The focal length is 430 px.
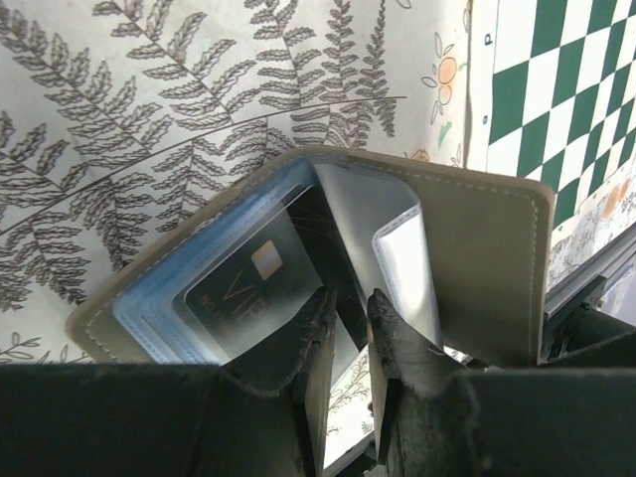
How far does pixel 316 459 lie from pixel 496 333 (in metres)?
0.08

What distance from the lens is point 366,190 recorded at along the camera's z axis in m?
0.14

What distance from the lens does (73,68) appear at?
0.317 ft

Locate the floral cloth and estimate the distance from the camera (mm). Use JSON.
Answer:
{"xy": [81, 119], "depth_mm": 101}

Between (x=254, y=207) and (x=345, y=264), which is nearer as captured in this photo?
(x=254, y=207)

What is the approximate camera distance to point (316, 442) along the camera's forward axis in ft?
0.31

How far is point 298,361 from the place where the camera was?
0.273 ft

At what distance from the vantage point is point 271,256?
143mm

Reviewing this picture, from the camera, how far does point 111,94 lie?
0.10 meters

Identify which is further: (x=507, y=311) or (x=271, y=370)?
(x=507, y=311)

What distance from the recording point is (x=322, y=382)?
0.365 feet

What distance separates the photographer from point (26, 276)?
105 mm

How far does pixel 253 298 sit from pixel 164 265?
0.104 feet

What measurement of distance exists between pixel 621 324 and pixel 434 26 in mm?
417

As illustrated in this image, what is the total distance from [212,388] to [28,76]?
0.287 feet

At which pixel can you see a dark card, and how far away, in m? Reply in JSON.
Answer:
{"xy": [250, 288], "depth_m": 0.142}

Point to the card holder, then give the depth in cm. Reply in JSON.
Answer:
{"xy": [489, 258], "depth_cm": 12.9}

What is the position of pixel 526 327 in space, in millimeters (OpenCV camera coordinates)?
(68, 29, 134)

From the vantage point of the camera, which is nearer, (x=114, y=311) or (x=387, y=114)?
(x=114, y=311)

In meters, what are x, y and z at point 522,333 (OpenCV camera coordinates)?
(0.068, 0.032, 0.137)
